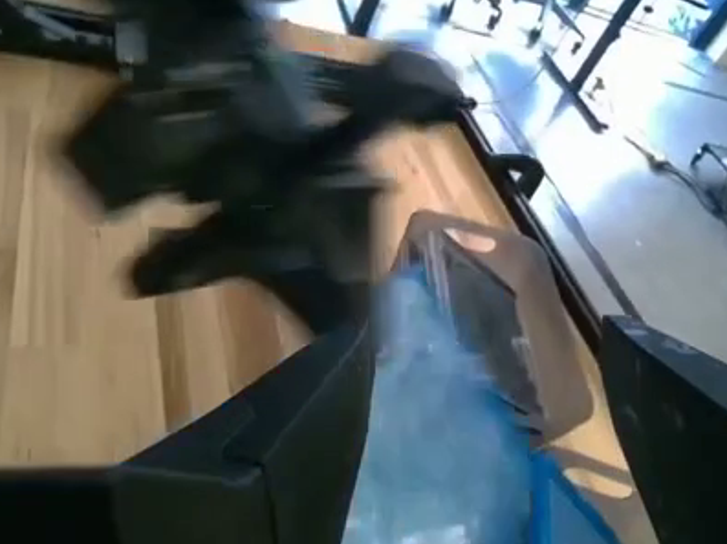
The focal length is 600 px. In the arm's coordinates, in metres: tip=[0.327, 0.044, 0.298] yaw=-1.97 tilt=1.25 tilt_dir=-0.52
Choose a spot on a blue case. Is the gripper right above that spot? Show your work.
Blue case: at (570, 535)
Spot straight below the gripper: below the picture
Gap right in the picture ~ 0.171 m
Gap up in the picture ~ 0.087 m
Picture right, in the arm's axes = (cos(yaw), sin(yaw)) = (cos(-1.97), sin(-1.97)) = (-0.389, -0.921)
Picture up, in the arm's axes = (-sin(yaw), cos(yaw)) = (0.921, -0.389)
Move = gap right * picture right + gap up * picture up = 0.171 * (-0.389, -0.921) + 0.087 * (0.921, -0.389) = (0.014, -0.191) m
New position = tip + move = (0.327, 0.044) + (0.014, -0.191) = (0.341, -0.147) m
Distance to move = sqrt(0.014**2 + (-0.191)**2) = 0.192 m
Lined up (within 0.02 m)? 0.192 >= 0.02, so no
